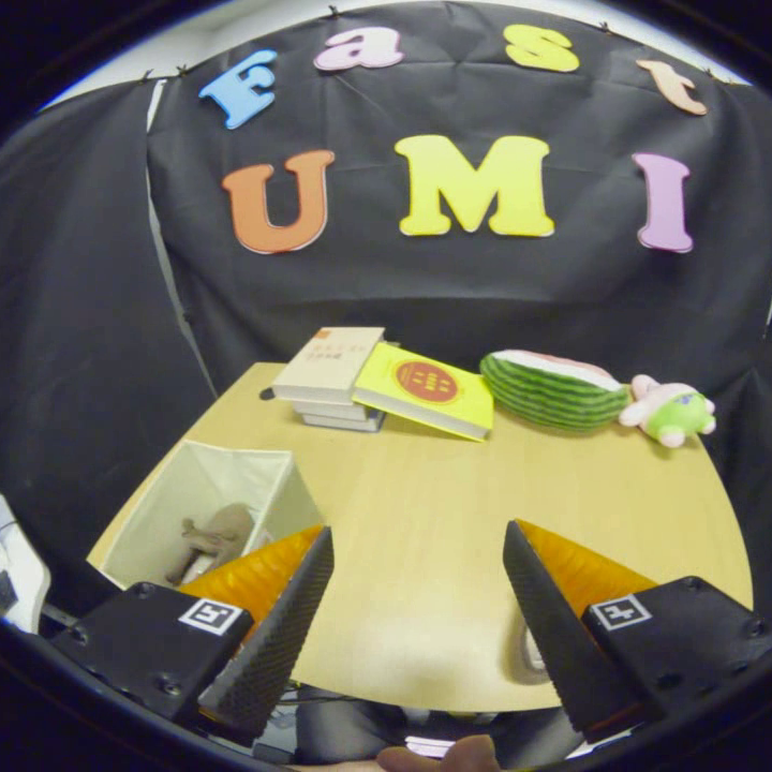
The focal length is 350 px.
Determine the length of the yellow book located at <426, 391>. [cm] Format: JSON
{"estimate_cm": 27.4}
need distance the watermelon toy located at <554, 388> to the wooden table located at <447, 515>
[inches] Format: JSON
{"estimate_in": 12.5}
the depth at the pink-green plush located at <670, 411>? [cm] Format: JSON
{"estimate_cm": 55.0}
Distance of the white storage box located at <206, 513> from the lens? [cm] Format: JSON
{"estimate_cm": 45.7}
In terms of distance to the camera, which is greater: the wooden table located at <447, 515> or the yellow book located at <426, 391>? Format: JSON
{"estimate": "yellow book"}
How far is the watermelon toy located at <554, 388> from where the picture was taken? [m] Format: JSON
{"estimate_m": 0.603}
